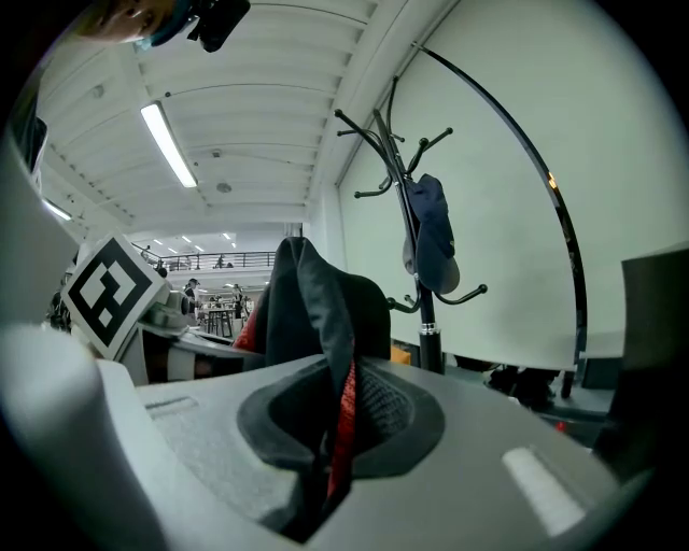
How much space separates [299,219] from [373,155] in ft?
6.732

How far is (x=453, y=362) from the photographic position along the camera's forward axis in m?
1.167

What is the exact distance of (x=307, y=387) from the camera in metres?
0.074

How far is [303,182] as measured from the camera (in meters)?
2.352

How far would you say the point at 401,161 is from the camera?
0.387 m

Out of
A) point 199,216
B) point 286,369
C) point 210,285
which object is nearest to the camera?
point 286,369

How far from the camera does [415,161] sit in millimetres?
326

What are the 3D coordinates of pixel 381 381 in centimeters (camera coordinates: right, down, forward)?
(1.8, 5.5, 7.3)

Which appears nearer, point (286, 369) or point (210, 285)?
point (286, 369)

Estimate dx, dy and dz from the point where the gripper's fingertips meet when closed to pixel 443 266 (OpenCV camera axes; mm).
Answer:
(204, -68, 195)

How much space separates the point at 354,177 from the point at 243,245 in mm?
3692

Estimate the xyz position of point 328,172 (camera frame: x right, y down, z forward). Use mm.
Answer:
(-221, -1294, 1875)

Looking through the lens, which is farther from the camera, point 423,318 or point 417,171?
point 417,171

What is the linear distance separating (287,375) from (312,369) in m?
0.015

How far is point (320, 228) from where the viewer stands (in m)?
2.152

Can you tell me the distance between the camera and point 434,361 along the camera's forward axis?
12.32 inches

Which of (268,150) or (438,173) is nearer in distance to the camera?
(438,173)

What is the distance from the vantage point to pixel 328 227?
6.309ft

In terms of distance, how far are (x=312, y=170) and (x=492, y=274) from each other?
8.126ft

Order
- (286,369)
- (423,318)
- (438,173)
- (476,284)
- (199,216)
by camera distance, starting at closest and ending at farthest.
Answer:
(286,369) < (423,318) < (476,284) < (438,173) < (199,216)

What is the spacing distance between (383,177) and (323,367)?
4.351 ft

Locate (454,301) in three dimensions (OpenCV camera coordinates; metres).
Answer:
(0.245, 0.063, 0.325)

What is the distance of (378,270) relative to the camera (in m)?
1.254

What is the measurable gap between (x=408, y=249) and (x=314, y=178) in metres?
2.229

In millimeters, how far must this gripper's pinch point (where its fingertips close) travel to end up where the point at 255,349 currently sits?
79

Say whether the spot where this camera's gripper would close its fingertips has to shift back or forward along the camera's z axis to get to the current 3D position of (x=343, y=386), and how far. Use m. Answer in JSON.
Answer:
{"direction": "back", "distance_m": 0.020}

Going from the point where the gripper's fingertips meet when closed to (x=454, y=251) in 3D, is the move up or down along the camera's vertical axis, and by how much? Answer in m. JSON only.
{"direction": "up", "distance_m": 0.100}
